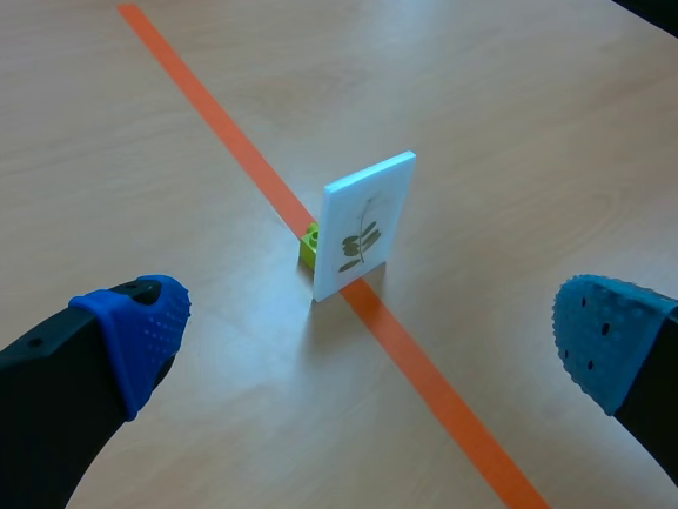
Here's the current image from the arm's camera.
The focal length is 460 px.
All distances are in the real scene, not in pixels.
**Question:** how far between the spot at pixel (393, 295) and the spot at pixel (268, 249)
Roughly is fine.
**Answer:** Looks like 9 cm.

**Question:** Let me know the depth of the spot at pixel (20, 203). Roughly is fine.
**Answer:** 30 cm.

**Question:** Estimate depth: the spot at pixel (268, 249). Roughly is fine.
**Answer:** I'd say 30 cm.

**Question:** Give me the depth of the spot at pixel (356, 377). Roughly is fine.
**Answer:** I'd say 26 cm.

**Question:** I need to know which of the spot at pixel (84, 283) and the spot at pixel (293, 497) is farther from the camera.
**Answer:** My answer is the spot at pixel (84, 283).

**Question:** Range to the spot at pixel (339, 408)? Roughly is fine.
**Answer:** Roughly 25 cm.

